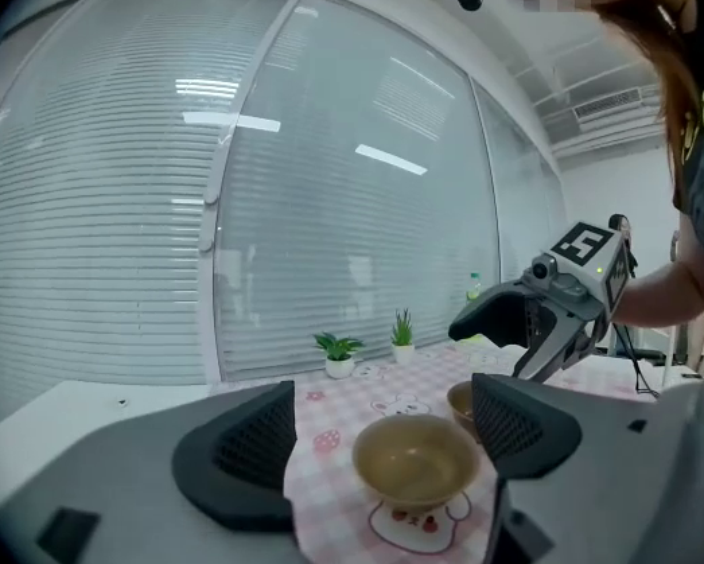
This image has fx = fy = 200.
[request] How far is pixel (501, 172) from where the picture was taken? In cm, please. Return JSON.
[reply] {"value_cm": 89.0}
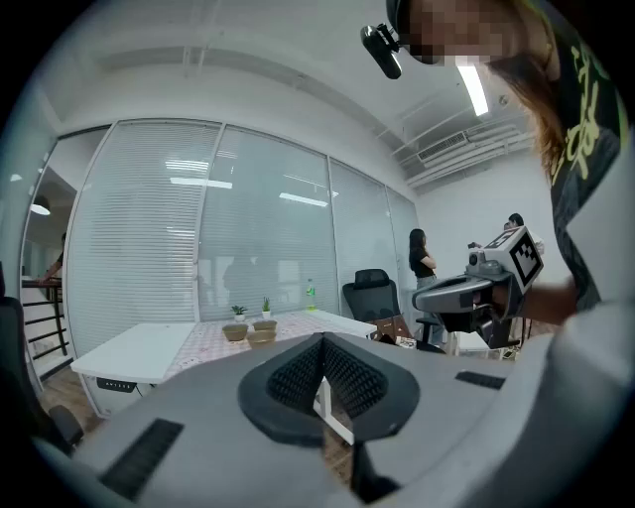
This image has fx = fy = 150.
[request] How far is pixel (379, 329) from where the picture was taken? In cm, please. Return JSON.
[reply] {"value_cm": 104.8}
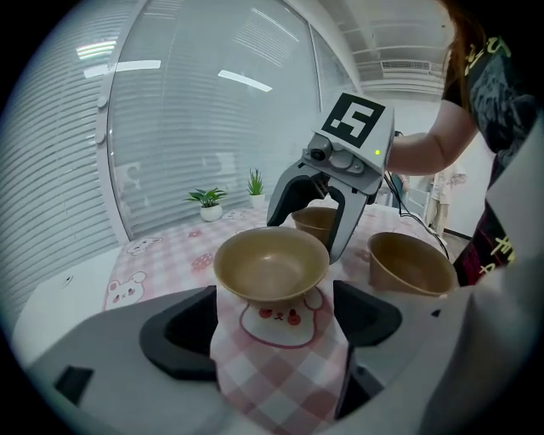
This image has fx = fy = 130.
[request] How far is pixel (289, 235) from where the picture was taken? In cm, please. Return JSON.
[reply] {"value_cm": 13.3}
